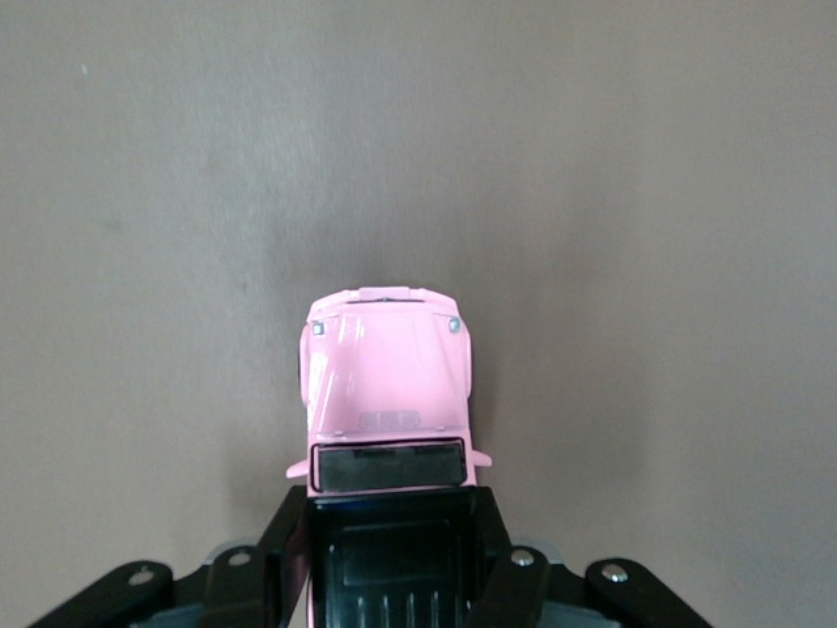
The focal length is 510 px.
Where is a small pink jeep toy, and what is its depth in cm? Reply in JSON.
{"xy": [385, 352], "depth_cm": 14.0}
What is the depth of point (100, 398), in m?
0.164
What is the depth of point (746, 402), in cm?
18.2
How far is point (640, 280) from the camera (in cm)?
17.7
